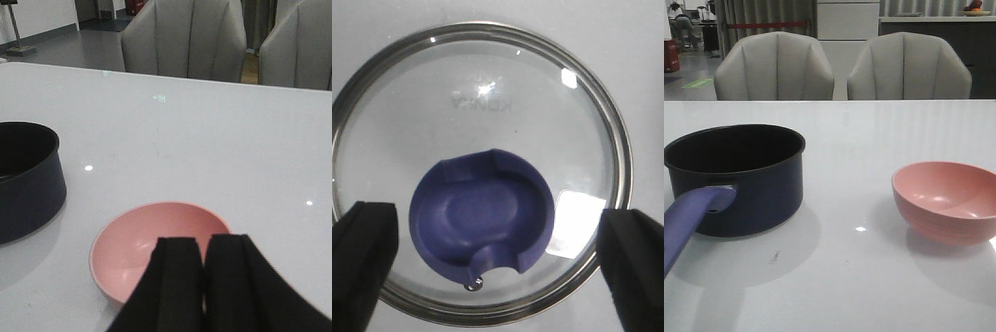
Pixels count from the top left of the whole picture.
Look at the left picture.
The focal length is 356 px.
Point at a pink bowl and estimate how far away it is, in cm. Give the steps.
Location: (140, 246)
Endpoints: (91, 275), (211, 211)
Size in the image = sqrt((211 - 91)^2 + (275 - 211)^2) = 136 px
Real size: about 13.6 cm
Distance = focal length * real size / size in the image = 356 * 13.6 / 136 = 35.6 cm
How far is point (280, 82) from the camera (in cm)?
119.5
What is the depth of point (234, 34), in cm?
120.8
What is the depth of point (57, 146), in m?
0.43
